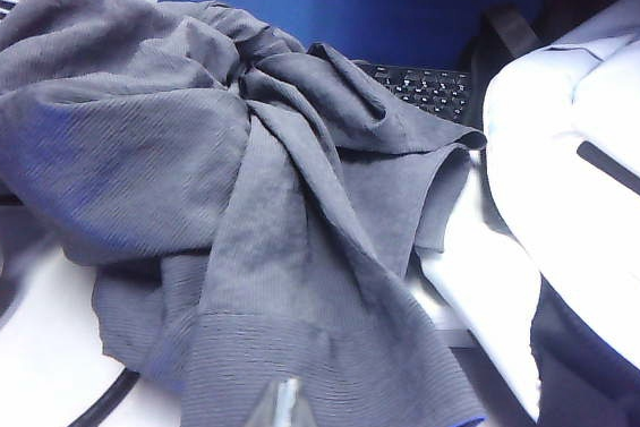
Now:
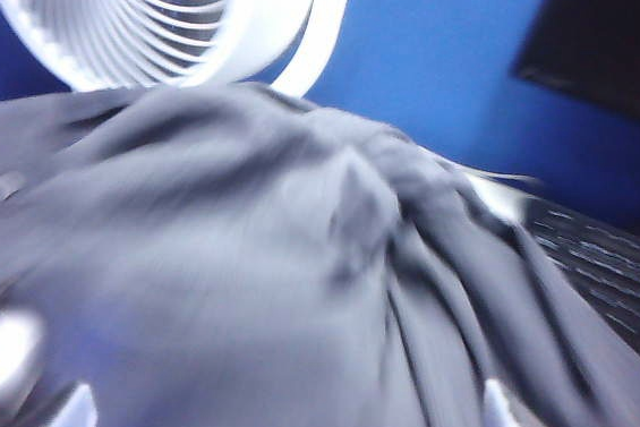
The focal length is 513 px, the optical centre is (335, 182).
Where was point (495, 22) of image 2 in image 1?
out of view
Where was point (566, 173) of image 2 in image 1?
[385, 41]
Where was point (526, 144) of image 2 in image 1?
[347, 27]
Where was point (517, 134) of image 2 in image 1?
[337, 20]
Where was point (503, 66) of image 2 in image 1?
out of view
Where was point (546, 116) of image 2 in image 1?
out of view
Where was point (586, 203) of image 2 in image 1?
[407, 61]
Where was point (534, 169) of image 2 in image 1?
[360, 46]
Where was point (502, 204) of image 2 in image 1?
hidden
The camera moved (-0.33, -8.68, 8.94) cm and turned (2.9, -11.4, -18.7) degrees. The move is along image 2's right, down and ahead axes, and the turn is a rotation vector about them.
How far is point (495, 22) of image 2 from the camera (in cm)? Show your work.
Same point in image 1: out of view, so can't triangulate
Estimated depth ~ 49.9 cm
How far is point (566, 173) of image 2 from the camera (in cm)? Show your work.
Same point in image 1: (385, 41)
Lens distortion: small
With the camera's turn undone = (385, 41) rotated by (-2.9, 11.4, 18.7) degrees = (529, 103)
Parallax in y = 103 - 173 = -70 px
Pixels from centre = 103 - 182 = -79 px
Depth = (focal length * move down - pixels from centre * move ahead) / parallax = (513 * (-8.68) - (-79) * 8.94) / (-70) = (-4452.84 - (-706.26)) / (-70) = -3746.58 / (-70) = 53.5 cm
